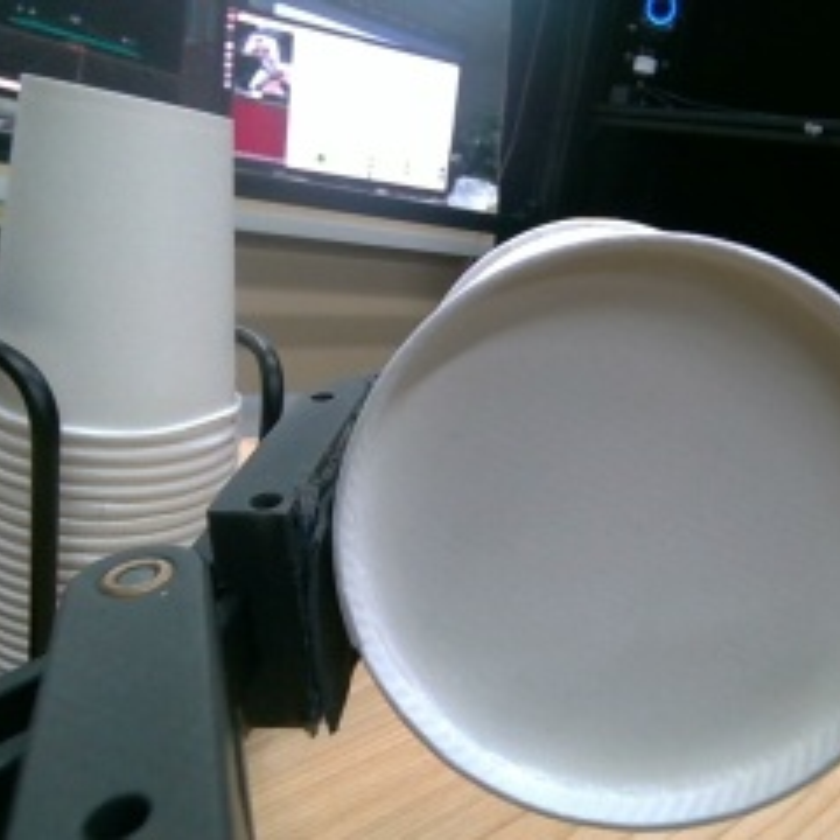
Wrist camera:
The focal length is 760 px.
### Can u tell how long the smooth white foam cup @ (117,292) is
I need it in mm. Roughly is fine.
about 88 mm

### How far away does the smooth white foam cup @ (117,292) sit from the point where this was shot (mm)? Roughly is fine.
about 204 mm

